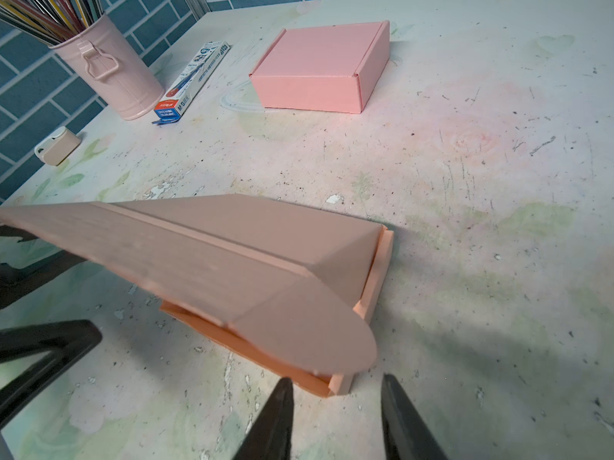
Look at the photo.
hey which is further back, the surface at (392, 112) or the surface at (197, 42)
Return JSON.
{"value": "surface at (197, 42)"}
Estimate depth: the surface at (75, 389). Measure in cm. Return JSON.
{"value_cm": 24.9}
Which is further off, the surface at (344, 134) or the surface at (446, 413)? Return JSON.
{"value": "surface at (344, 134)"}
